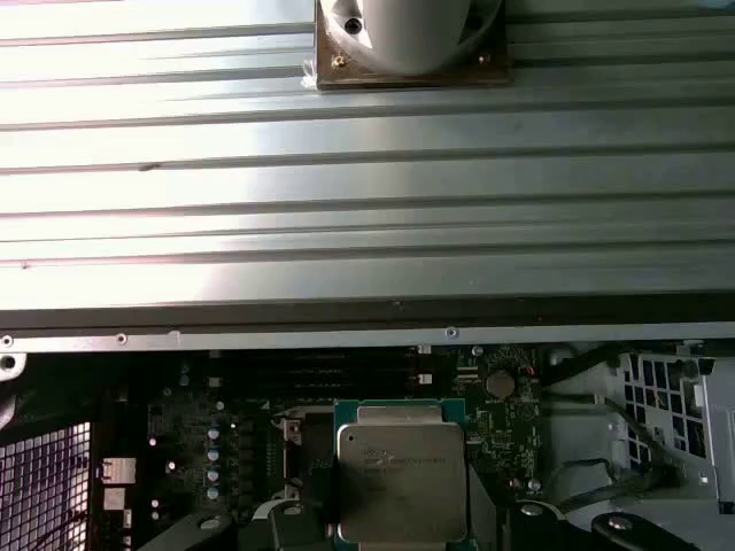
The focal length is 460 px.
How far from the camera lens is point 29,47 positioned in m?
0.400

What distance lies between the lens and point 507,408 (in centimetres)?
32.5

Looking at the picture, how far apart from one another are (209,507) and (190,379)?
9.1cm

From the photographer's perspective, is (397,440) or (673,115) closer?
(397,440)

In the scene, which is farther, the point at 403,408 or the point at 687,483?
the point at 687,483

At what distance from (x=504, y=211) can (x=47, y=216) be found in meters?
0.379

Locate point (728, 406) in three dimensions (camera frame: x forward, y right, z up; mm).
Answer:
(244, 197, -68)

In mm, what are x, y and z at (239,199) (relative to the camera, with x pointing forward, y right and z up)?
(372, -103, 68)

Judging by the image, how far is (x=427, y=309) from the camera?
18.8 cm

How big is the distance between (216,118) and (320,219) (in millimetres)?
126

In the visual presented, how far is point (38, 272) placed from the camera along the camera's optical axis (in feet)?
1.224

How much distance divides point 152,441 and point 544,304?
0.925 feet

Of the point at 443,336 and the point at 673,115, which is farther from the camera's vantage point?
the point at 673,115

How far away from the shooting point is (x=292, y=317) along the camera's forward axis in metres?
0.188

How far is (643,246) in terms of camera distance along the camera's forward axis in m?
0.353

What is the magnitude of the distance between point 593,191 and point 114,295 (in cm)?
39.4

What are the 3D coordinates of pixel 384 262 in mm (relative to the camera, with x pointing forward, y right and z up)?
(360, 14, 16)

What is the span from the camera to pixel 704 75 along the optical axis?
369mm

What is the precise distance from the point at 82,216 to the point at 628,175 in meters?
0.449

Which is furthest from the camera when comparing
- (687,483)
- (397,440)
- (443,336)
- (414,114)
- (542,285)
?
(414,114)

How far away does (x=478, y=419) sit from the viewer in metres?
0.325

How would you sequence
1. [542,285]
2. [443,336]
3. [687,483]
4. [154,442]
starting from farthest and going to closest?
[542,285] > [154,442] > [687,483] > [443,336]

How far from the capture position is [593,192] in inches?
14.17
